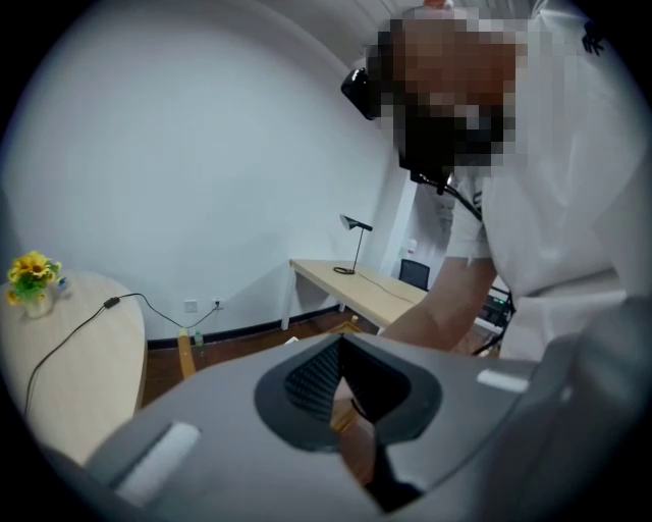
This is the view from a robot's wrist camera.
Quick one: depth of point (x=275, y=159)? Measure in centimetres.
88.9 cm.
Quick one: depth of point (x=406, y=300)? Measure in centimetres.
95.4 cm.
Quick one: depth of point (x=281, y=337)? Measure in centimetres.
122.6 cm.
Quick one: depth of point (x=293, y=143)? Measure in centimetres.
92.2 cm.
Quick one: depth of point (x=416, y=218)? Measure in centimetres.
299.4 cm.
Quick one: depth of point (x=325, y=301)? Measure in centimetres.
168.1 cm.
